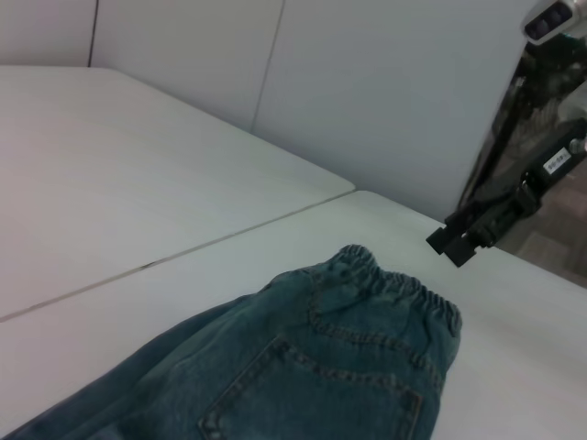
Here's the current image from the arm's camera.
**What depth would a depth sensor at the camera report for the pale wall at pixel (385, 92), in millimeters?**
865

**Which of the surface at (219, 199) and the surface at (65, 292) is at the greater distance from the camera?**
surface at (219, 199)

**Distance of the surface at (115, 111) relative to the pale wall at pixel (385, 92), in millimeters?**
420

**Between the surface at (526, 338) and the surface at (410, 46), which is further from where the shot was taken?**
surface at (410, 46)

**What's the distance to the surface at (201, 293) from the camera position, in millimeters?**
483

